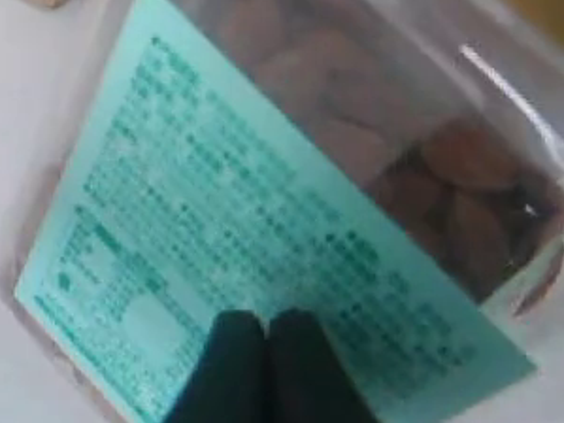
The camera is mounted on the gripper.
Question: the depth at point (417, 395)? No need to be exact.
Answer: around 12 cm

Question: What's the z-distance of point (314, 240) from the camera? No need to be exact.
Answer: around 11 cm

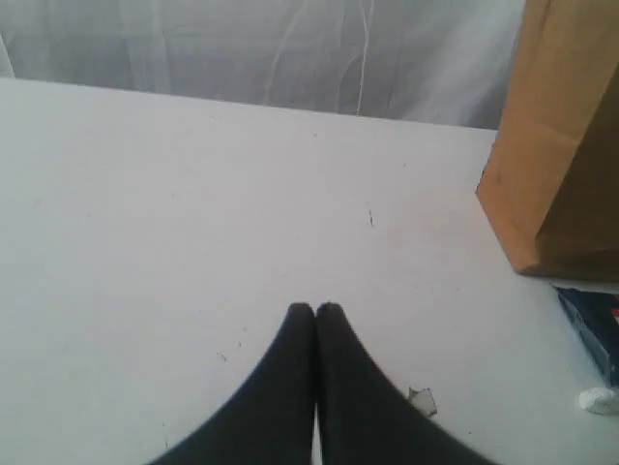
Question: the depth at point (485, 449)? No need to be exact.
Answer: around 30 cm

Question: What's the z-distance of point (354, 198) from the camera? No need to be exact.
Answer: around 52 cm

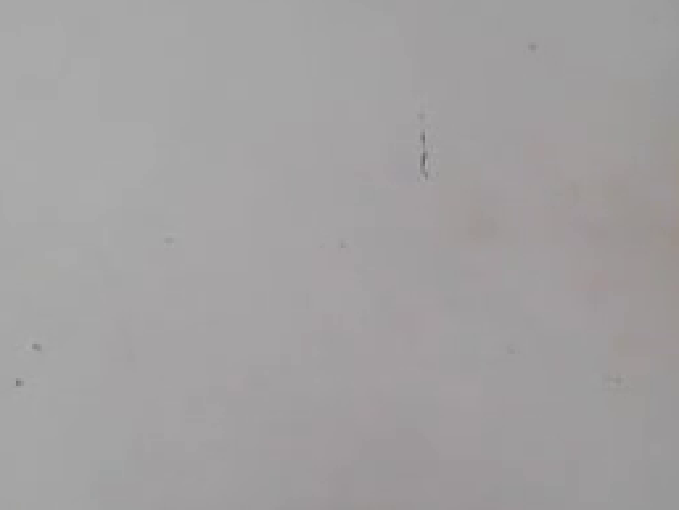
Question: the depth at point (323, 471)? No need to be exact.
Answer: around 34 cm

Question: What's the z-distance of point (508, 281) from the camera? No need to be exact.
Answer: around 44 cm

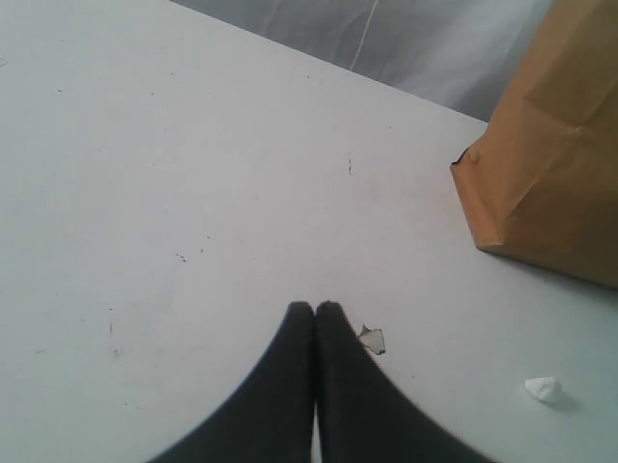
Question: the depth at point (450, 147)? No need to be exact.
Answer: around 60 cm

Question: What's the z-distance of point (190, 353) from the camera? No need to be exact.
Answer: around 26 cm

